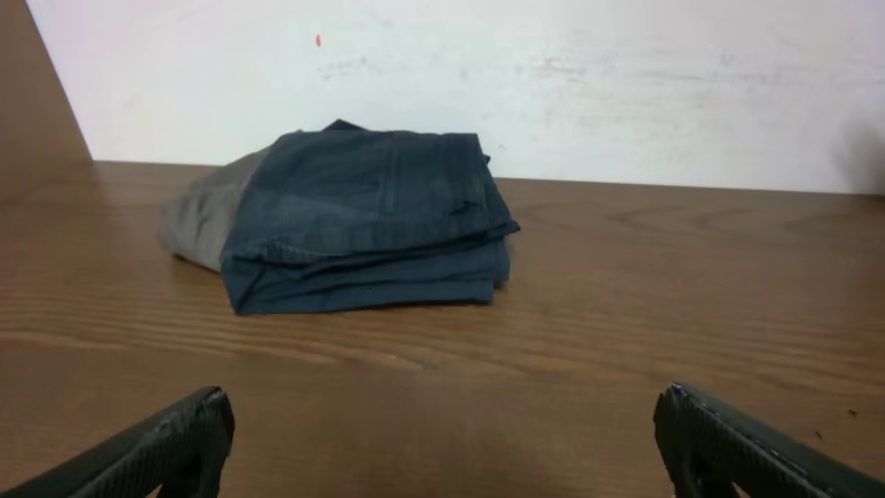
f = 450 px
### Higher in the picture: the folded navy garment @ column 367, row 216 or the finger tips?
the folded navy garment @ column 367, row 216

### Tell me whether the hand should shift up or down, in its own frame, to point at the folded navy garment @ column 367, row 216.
down

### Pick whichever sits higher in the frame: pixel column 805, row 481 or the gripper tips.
the gripper tips

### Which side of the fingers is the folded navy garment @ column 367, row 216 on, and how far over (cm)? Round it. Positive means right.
-7

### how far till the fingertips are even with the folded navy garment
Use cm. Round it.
30

